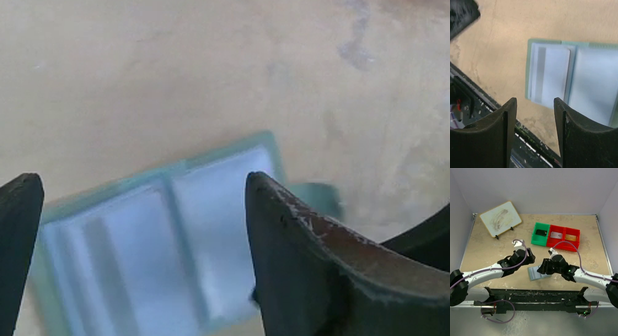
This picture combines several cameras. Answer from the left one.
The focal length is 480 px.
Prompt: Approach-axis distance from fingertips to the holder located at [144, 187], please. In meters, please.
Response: 0.062

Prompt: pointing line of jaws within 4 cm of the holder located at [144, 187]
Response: no

